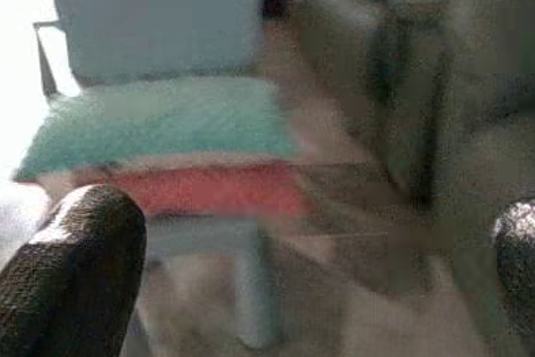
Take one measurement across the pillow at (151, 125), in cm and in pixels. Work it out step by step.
Real size ≈ 40.7 cm
Opposite edges: (34, 135), (282, 115)
Apparent size = √((282 - 34)² + (135 - 115)²) = 249 px
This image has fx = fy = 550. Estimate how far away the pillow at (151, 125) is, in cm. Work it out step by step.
Depth = focal length × real size / apparent size = 550 × 40.7 / 249 = 89.9 cm
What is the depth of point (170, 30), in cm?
100.8
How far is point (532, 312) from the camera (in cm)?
8.8
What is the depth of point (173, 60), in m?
1.037
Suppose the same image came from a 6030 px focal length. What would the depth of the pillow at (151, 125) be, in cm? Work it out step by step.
Depth = focal length × real size / apparent size = 6030 × 40.7 / 249 = 985.6 cm
